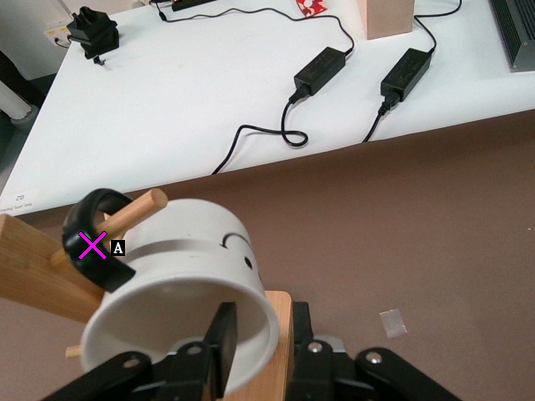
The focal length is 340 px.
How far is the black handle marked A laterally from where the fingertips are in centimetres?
left: 7.2
